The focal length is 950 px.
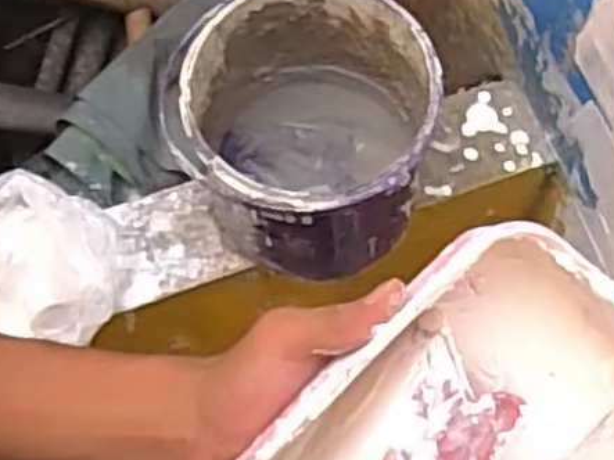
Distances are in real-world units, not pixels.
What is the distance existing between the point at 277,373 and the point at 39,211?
1.495 feet

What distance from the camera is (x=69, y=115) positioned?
111.9 cm

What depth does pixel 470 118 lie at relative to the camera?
2.901 feet

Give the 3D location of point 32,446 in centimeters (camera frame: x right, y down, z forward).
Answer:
(-12.1, 9.4, 43.4)

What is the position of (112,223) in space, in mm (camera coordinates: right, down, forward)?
(-168, -7, 829)

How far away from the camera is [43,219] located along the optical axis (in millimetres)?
790

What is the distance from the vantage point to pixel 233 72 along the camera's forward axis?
770 mm

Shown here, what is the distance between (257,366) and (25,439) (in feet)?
0.372

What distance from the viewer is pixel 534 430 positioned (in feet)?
1.371

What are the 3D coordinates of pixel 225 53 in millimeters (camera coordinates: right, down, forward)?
(-65, -141, 743)

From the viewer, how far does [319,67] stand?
32.53 inches

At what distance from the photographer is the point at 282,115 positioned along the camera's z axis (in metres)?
0.843

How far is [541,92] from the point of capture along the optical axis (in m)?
0.840

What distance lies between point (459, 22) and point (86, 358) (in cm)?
68.0

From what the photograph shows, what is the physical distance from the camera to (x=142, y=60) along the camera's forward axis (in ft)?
3.798
